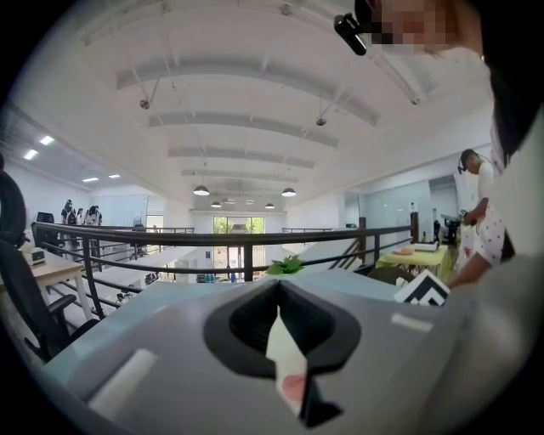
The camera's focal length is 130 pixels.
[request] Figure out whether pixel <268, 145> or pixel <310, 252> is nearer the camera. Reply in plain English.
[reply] The nearer to the camera, of pixel <310, 252> and pixel <268, 145>, is pixel <310, 252>.
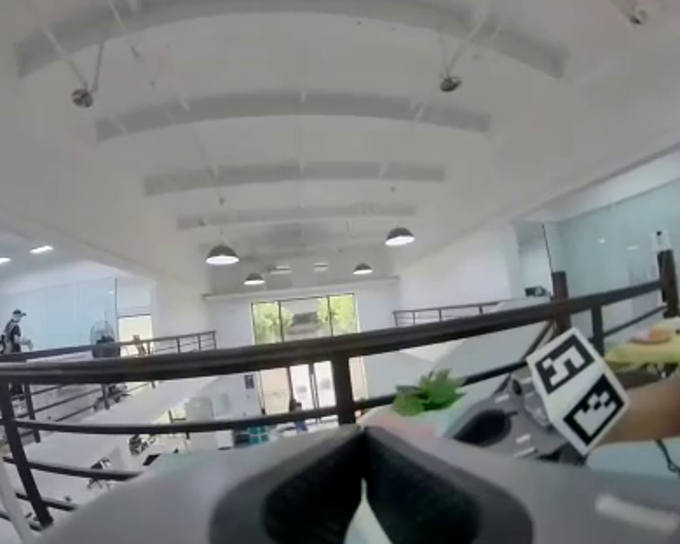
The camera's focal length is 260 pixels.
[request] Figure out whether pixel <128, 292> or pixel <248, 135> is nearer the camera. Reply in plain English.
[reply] The nearer to the camera, of pixel <248, 135> and pixel <128, 292>, is pixel <248, 135>.
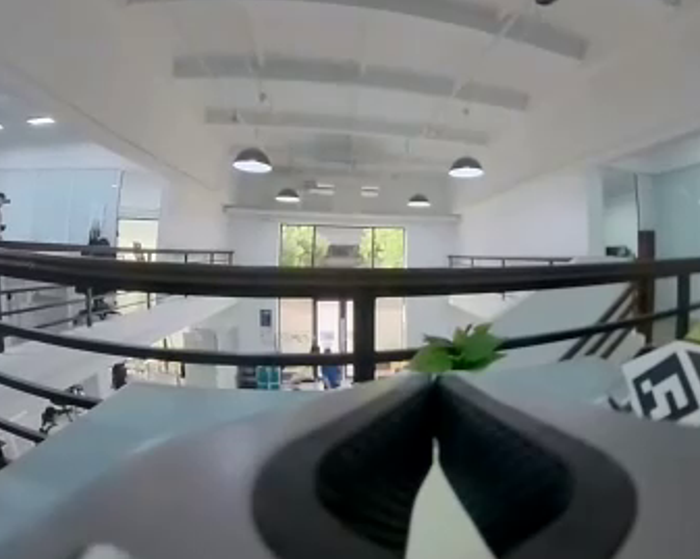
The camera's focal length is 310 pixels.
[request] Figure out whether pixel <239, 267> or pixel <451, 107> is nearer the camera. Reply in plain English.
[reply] The nearer to the camera, of pixel <451, 107> and pixel <239, 267>, is pixel <239, 267>.
